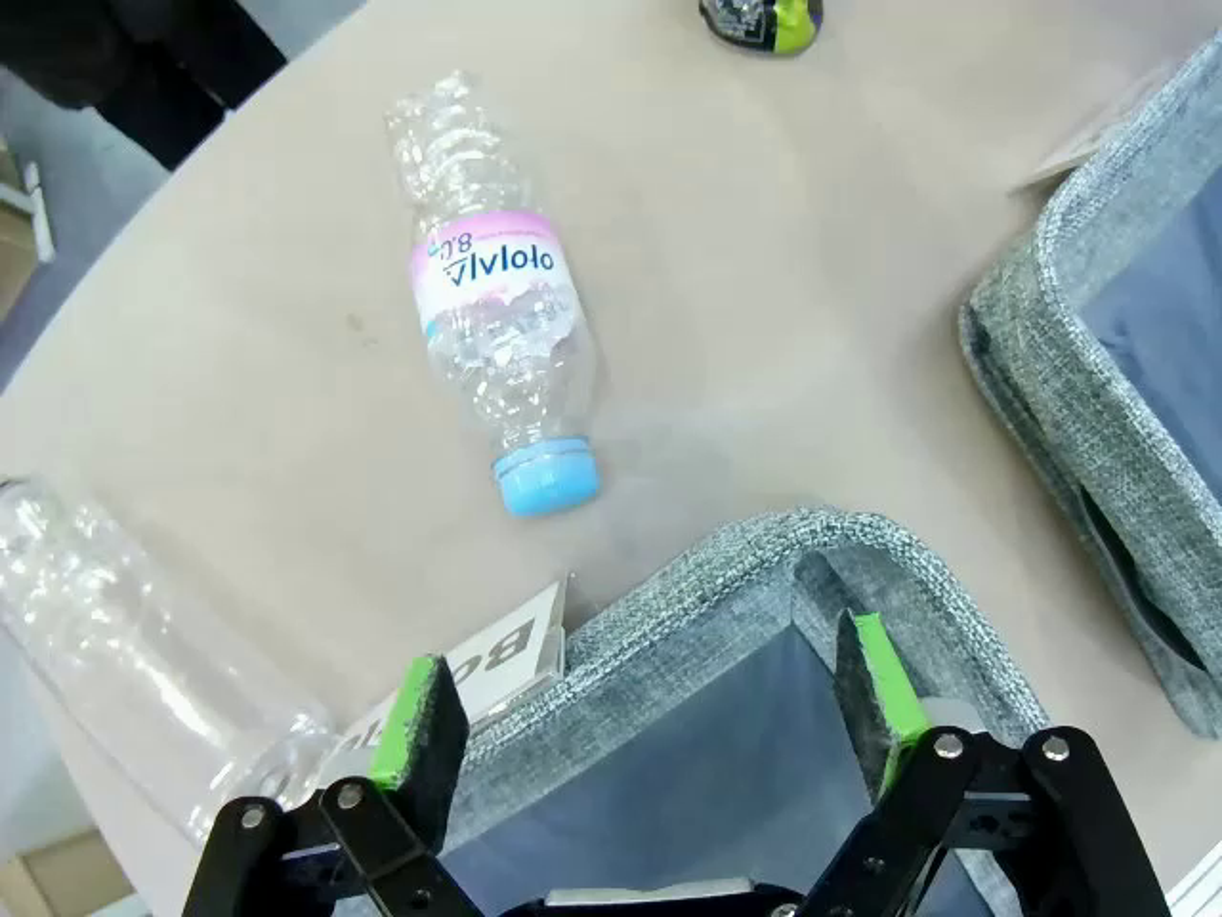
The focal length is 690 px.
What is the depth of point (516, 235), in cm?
21.7
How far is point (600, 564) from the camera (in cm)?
25.0
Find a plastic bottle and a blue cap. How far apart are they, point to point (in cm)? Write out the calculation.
Plastic bottle: pixel (506, 333), depth ≈ 22.1 cm
Blue cap: pixel (548, 476), depth ≈ 21.9 cm
Offset in the image plane ≈ 4.9 cm
Depth offset = 22.1 - 21.9 = 0.2 cm
Distance = √(offset in the image plane² + depth offset²) = √(4.9² + 0.2²) = 4.9 cm
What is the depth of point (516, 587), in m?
0.254
